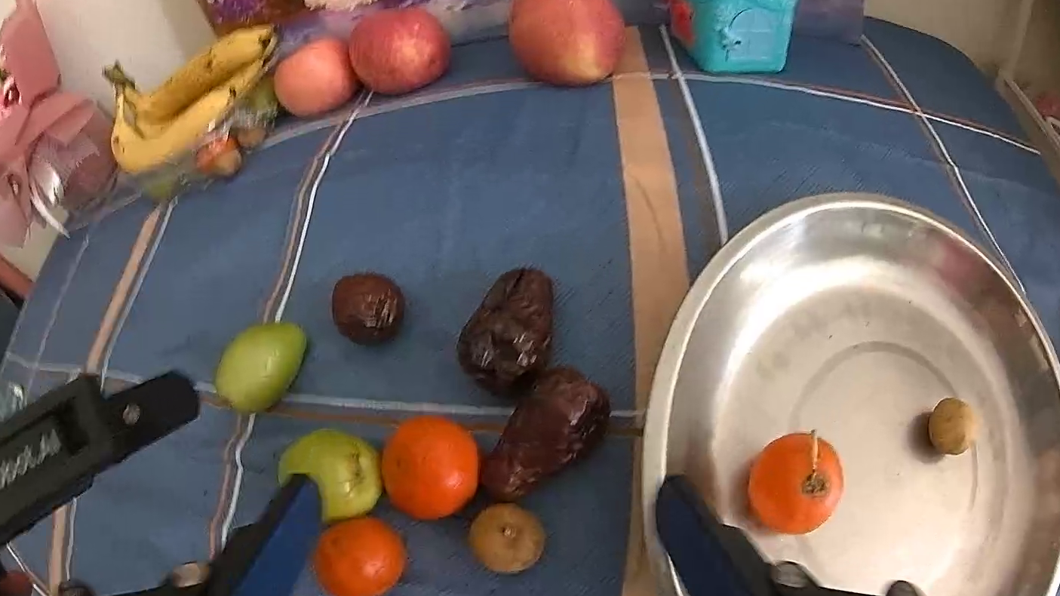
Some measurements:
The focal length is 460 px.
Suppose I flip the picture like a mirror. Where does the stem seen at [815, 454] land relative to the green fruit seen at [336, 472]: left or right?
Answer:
Left.
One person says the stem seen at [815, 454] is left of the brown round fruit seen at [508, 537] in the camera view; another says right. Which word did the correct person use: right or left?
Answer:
Right.
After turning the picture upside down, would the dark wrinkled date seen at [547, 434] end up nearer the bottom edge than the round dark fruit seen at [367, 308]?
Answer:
No.
